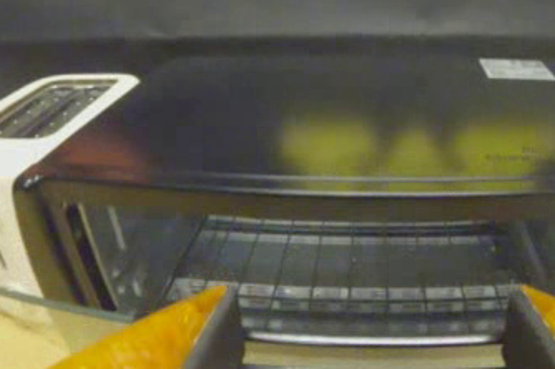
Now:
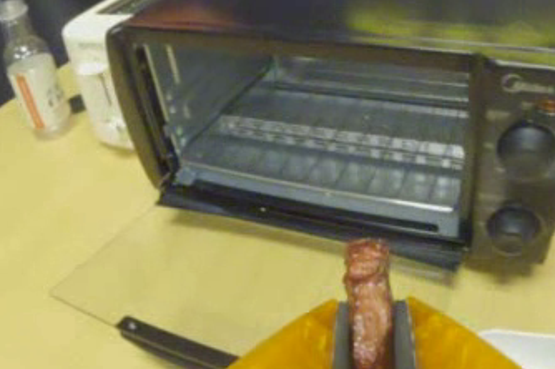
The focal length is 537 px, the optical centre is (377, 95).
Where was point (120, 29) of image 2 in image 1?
[36, 178]
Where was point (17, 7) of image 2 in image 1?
out of view
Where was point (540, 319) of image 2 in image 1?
out of view
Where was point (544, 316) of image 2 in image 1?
out of view
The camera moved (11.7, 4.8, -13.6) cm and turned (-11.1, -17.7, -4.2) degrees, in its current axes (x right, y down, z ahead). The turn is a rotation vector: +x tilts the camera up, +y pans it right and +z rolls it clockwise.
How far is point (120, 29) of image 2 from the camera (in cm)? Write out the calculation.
Match in image 1: (36, 178)
Lens distortion: too large to triangulate
Depth by eye ≈ 38.0 cm
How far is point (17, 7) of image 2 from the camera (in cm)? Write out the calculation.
Match in image 1: out of view, so can't triangulate
Depth by eye ≈ 52.2 cm
